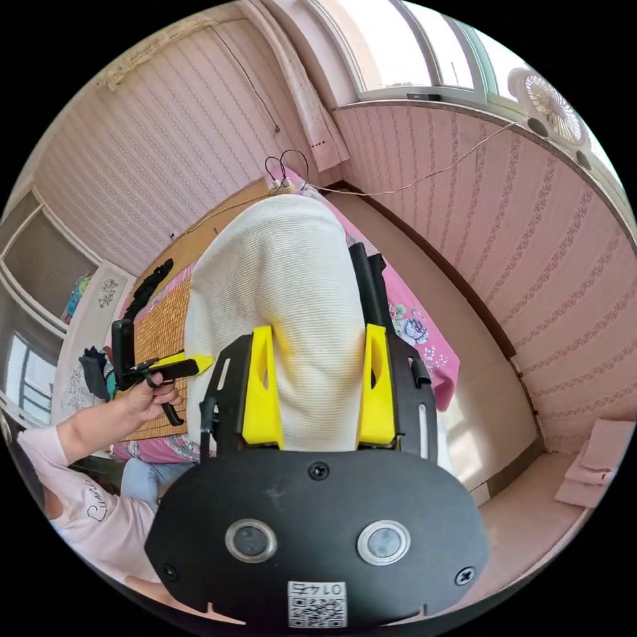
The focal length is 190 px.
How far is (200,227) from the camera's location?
1.445 meters

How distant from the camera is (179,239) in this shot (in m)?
1.558

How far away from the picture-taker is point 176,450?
1.834 feet

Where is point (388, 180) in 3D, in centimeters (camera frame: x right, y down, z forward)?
(56.7, -119.4, 119.9)

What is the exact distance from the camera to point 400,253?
1465 mm

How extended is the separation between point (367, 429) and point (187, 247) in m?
1.905

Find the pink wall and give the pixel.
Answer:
(530,252)

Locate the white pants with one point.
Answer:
(284, 318)

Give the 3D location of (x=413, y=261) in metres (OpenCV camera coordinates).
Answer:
(0.794, -0.540, 1.402)

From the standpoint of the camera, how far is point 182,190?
1316 millimetres

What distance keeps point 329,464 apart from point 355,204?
93.24 inches

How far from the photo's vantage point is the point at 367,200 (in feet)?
5.759

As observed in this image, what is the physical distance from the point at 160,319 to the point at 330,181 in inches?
91.98

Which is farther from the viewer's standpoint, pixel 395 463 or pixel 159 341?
pixel 159 341

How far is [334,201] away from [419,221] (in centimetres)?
119.9

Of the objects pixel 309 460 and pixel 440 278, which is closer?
pixel 309 460

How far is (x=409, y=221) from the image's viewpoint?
4.479 feet

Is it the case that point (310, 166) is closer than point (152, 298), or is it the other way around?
point (152, 298)

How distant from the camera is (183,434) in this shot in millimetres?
564
